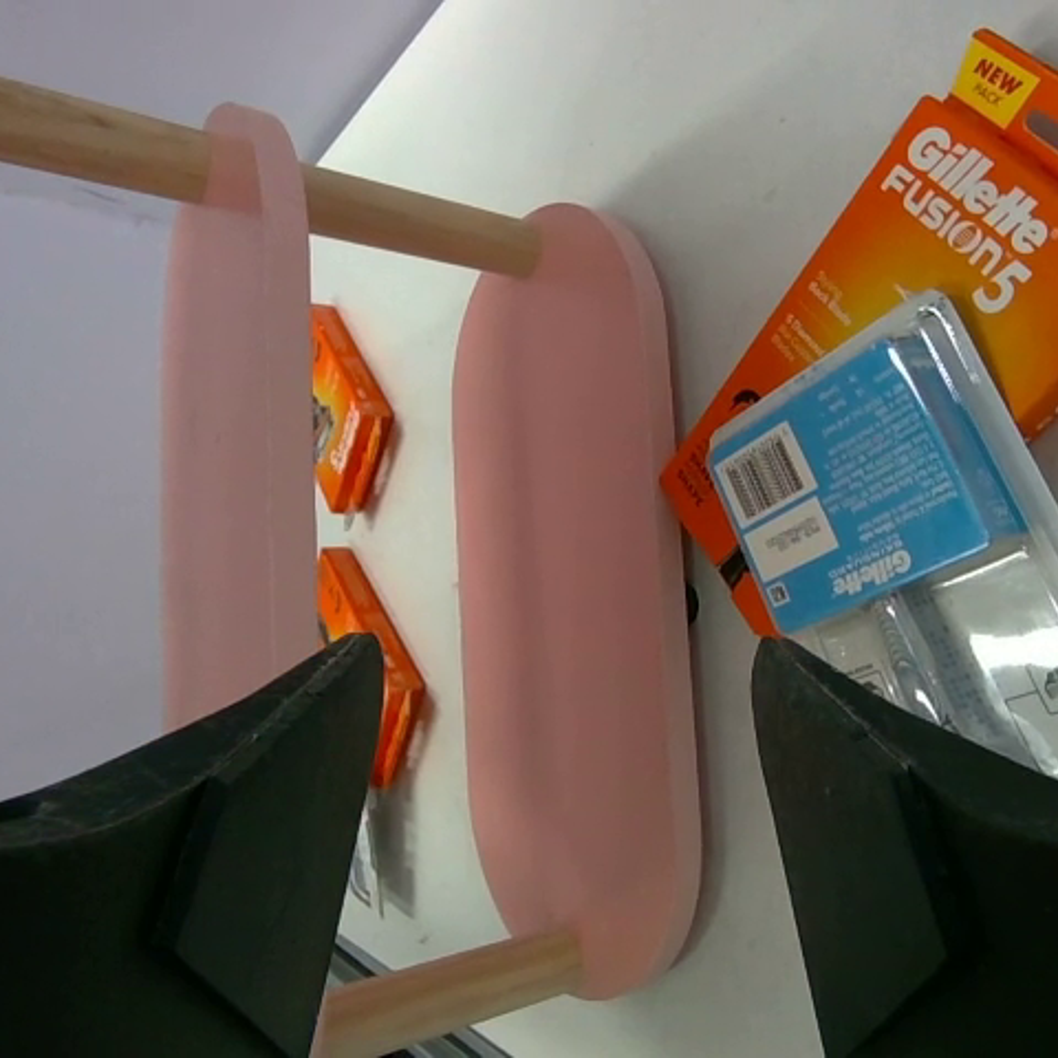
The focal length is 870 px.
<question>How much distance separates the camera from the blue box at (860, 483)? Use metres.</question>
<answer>The blue box at (860, 483) sits about 0.267 m away.</answer>
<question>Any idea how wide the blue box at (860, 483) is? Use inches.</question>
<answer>It's about 3.3 in across.</answer>
